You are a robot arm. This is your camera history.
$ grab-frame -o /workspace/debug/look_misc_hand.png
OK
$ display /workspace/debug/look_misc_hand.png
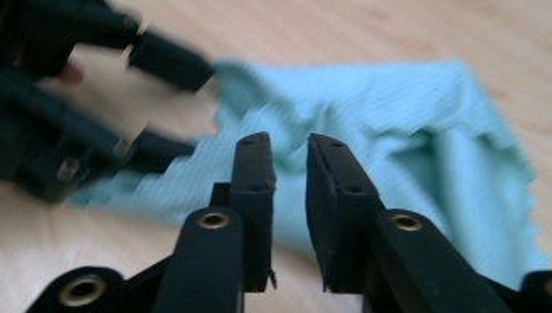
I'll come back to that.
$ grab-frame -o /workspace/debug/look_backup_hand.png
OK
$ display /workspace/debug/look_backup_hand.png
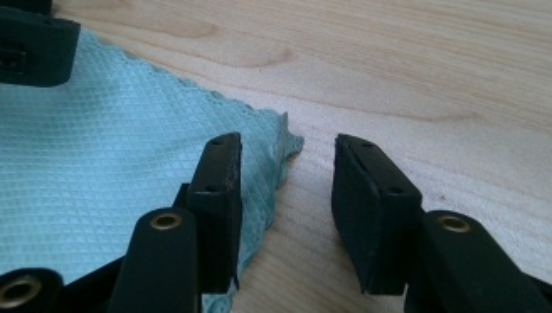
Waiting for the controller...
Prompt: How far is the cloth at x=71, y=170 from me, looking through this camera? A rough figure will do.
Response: about 126 millimetres

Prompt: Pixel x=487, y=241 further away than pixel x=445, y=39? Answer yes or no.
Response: no

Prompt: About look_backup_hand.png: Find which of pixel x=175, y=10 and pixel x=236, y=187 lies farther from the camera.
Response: pixel x=175, y=10

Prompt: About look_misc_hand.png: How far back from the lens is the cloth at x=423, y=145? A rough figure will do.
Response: about 177 millimetres

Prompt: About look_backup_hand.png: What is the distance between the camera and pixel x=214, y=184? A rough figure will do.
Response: about 71 millimetres

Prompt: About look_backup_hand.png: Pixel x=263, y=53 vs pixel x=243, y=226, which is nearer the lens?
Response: pixel x=243, y=226

